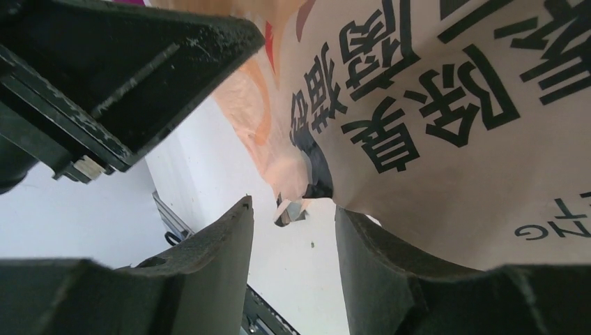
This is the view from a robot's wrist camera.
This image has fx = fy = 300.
nearest to cam (pixel column 118, row 105|the bag at column 446, row 105) ... the bag at column 446, row 105
pixel column 451, row 79 distance from lens ... 7.9 centimetres
depth at pixel column 296, row 91 ... 13.0 centimetres
which farther pixel column 97, row 28 vs pixel column 382, row 307 ... pixel column 97, row 28
3D distance between pixel column 382, row 307 and the bag at column 446, row 105 ... 5.6 centimetres
pixel column 80, row 110 observed depth ... 11.0 centimetres
pixel column 72, row 110 camera depth ... 10.9 centimetres
